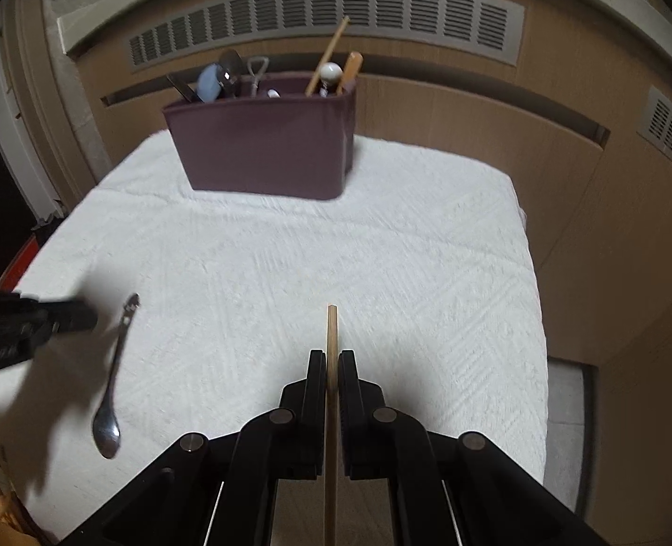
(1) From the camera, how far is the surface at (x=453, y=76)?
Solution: around 10.2 in
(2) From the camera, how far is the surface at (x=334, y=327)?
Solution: around 5.8 in
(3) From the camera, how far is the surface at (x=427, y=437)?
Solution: around 2.6 in
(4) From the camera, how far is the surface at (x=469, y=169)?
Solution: around 12.2 in
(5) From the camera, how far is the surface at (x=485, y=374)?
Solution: around 6.4 in
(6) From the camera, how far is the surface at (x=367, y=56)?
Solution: around 10.7 in
